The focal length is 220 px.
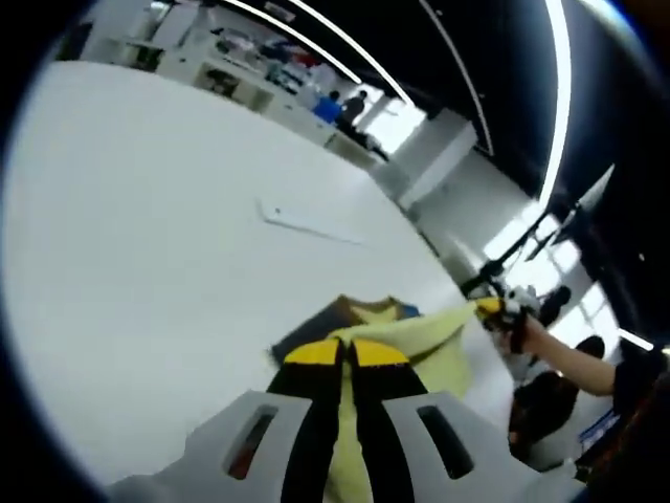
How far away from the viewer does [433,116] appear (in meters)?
4.12

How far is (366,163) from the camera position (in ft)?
8.78

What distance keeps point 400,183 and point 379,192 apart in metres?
1.72

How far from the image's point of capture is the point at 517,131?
2475 millimetres

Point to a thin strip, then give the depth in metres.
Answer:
(309, 222), 0.356 metres

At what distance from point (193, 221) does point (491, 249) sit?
183.51 inches

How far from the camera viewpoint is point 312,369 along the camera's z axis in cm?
8.1

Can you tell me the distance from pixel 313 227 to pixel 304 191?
0.390 ft

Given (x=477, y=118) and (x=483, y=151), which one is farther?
(x=483, y=151)

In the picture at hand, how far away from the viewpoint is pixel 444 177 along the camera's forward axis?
4481mm

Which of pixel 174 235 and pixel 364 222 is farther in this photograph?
pixel 364 222

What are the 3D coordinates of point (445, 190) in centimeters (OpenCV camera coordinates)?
(222.6, -121.5, 443.1)

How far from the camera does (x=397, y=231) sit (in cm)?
69.8

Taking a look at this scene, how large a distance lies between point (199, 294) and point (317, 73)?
619.4cm

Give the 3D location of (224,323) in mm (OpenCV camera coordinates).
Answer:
(-95, 61, 150)

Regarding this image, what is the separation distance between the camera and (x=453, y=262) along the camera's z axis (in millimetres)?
2072

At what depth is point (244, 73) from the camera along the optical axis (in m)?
1.61
